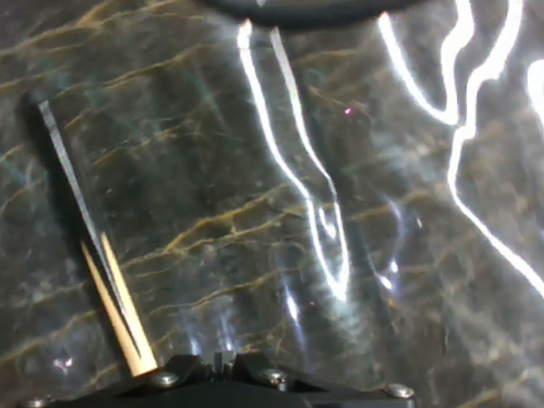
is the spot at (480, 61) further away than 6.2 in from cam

Yes.

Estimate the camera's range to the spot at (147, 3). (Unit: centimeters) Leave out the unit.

33.7

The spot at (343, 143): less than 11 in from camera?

No.

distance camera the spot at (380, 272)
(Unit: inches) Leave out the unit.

14.6

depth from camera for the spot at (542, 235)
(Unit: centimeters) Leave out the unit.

38.4

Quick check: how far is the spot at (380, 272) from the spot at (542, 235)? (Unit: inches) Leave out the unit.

4.2

